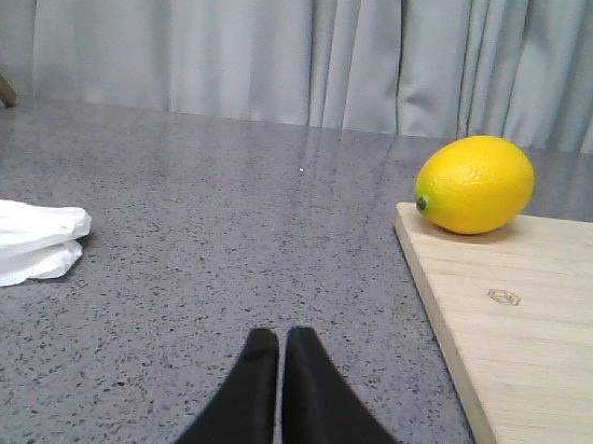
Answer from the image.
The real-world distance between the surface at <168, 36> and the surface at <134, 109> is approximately 4.4 inches.
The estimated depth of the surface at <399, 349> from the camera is 11.3 inches.
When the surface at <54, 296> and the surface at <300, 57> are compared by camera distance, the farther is the surface at <300, 57>.
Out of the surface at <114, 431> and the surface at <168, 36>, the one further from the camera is the surface at <168, 36>.
